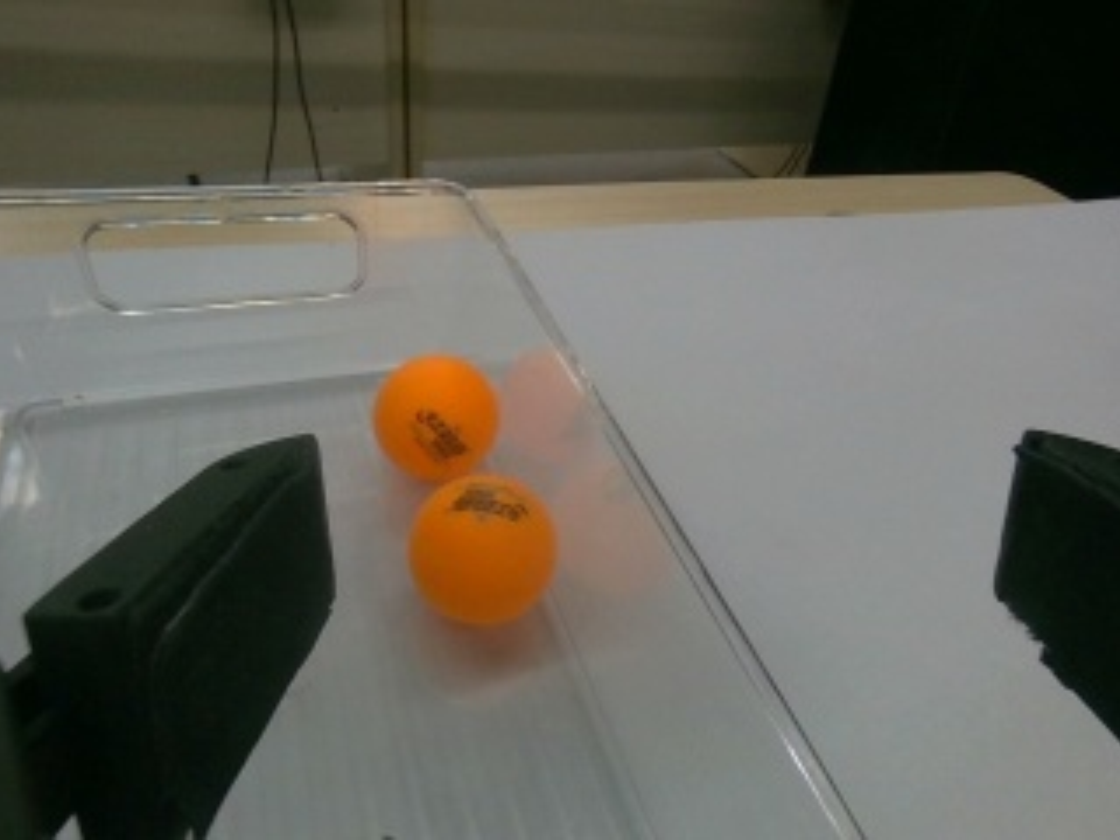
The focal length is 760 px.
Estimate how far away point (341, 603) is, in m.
0.219
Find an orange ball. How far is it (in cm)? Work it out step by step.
Location: (481, 547)
Edges: (483, 477), (483, 624)
Apparent size = 624 − 477 = 147 px
Physical size ≈ 3.8 cm
Distance = focal length × physical size / apparent size = 760 × 3.8 / 147 = 19.6 cm
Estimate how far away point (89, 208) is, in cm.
22.3
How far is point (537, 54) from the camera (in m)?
1.455
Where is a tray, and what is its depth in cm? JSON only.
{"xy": [99, 337], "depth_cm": 29.2}
